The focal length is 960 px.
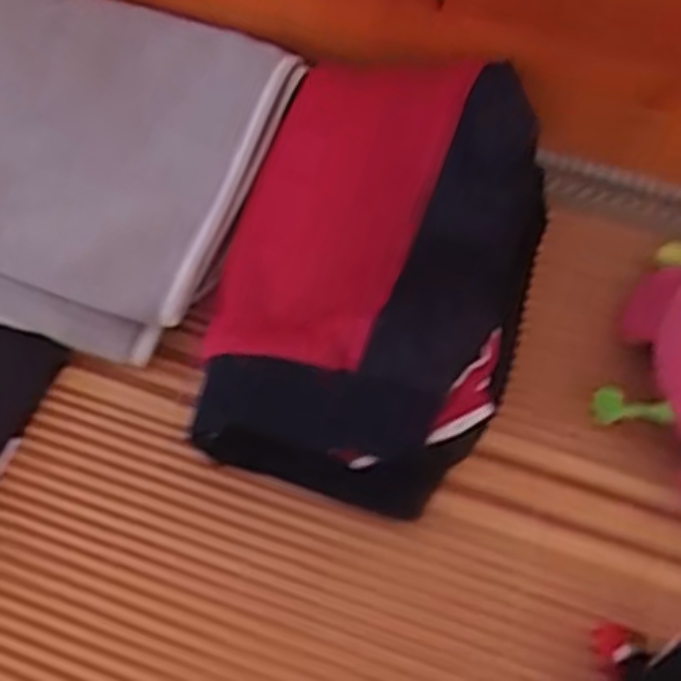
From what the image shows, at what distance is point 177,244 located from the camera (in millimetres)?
579

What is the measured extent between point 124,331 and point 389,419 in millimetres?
171

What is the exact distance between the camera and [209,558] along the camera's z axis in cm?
55.2

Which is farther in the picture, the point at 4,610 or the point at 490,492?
the point at 490,492

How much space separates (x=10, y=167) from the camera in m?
0.63

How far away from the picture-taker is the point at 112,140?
640 millimetres

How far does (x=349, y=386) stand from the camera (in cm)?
53.8

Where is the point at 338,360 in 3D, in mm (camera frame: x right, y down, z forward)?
(-2, 11, 544)

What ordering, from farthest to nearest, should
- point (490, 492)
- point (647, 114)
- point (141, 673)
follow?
point (647, 114) > point (490, 492) > point (141, 673)

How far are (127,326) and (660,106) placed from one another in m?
0.36

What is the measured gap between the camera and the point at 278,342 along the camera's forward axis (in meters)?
0.55

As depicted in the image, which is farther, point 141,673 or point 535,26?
point 535,26

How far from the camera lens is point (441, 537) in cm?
56.3

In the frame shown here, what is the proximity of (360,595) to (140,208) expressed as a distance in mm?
272

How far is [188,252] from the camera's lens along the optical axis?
0.57 meters

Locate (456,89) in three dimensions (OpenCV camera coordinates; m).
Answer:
(0.071, -0.156, 0.606)

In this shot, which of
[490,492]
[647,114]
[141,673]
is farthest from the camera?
[647,114]

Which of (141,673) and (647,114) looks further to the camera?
(647,114)

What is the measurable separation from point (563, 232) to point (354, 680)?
32.7 centimetres

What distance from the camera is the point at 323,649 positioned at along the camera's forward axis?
532 mm

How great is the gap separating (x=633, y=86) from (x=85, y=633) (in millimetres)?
470

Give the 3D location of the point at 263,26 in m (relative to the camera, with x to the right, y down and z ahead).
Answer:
(-0.053, -0.214, 0.650)

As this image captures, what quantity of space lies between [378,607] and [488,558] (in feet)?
0.23
